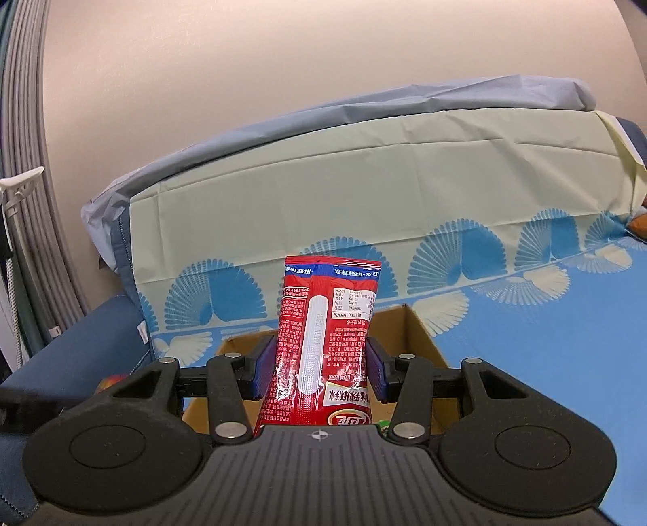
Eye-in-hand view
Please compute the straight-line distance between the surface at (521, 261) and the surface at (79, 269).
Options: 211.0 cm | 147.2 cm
147.2 cm
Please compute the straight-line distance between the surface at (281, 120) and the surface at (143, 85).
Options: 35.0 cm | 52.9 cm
52.9 cm
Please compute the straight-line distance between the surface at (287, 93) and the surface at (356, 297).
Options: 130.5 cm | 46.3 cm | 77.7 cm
77.7 cm
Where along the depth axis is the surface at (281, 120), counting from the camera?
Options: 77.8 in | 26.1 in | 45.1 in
26.1 in
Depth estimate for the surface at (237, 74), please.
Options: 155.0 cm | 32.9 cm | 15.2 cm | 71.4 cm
71.4 cm
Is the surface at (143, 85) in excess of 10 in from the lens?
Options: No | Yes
Yes
